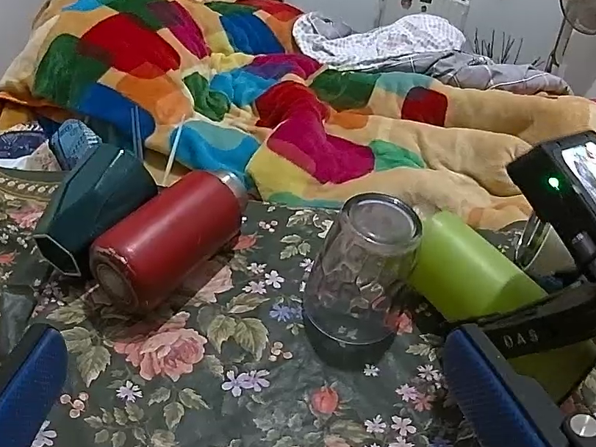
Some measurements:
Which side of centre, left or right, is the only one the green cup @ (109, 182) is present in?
Left.
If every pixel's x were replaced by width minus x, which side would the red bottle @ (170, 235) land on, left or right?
Right.
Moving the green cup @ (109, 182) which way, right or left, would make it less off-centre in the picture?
Right.
